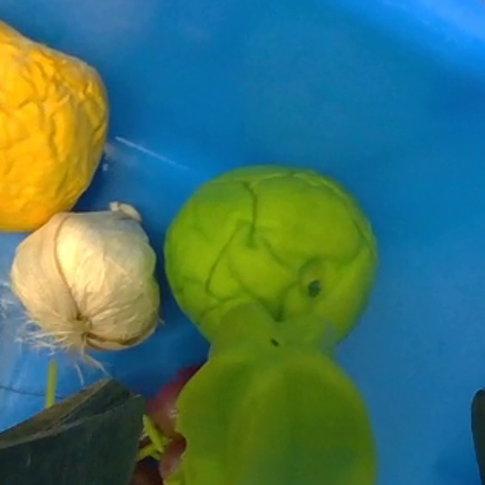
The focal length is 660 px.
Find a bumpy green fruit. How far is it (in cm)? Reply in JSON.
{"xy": [269, 246], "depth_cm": 18.8}
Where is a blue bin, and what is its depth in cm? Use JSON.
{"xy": [313, 59], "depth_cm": 16.1}
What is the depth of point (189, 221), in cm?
20.4
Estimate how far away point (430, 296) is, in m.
0.19
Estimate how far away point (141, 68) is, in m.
0.19
